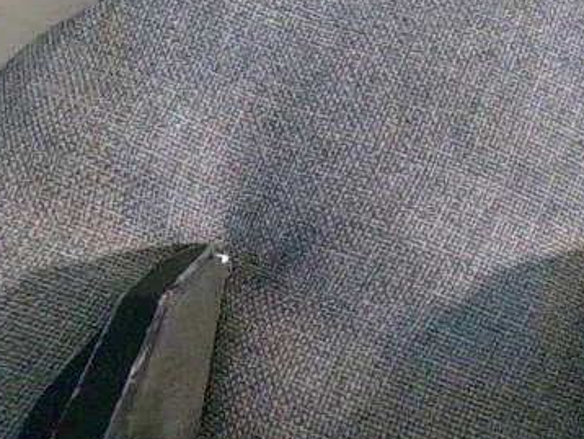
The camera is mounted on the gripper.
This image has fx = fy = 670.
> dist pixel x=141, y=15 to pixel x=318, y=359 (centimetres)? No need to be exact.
Approx. 7 cm.
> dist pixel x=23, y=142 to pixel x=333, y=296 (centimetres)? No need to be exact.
Approx. 6 cm.
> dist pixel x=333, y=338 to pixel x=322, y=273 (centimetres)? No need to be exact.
Approx. 1 cm.
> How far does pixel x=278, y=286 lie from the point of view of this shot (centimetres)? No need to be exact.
Approx. 10 cm.
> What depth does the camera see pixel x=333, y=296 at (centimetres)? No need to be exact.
Approx. 10 cm.
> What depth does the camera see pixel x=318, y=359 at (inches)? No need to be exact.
Approx. 4 in.
